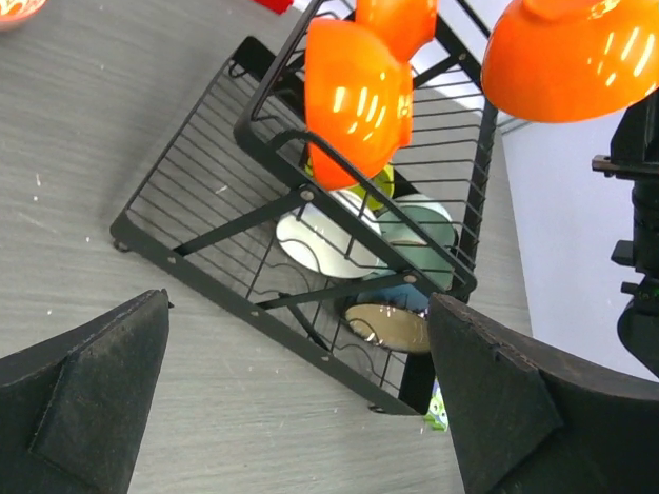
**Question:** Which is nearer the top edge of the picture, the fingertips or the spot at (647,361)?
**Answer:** the fingertips

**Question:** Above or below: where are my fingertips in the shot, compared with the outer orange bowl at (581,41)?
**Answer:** below

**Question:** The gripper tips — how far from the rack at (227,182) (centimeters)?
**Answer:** 39.8

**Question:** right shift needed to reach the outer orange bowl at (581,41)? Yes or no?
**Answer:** yes

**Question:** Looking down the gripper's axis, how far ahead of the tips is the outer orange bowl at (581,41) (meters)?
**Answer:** 0.171

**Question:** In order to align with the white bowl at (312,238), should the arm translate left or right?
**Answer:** right

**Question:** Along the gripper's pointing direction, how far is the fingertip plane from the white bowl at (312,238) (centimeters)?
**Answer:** 27.1

